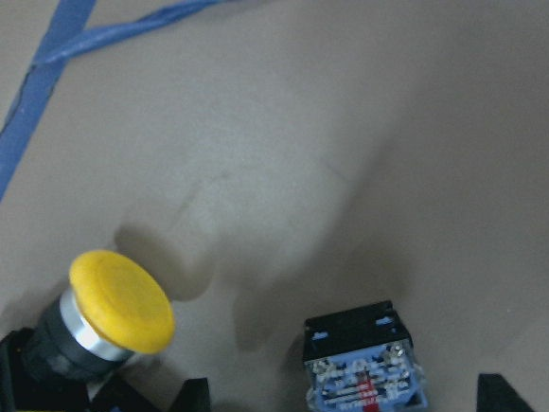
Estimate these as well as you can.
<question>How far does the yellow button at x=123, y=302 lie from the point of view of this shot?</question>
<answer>Close to 13.0 cm.</answer>
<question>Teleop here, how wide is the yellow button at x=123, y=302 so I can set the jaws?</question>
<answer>Maybe 3.8 cm.</answer>
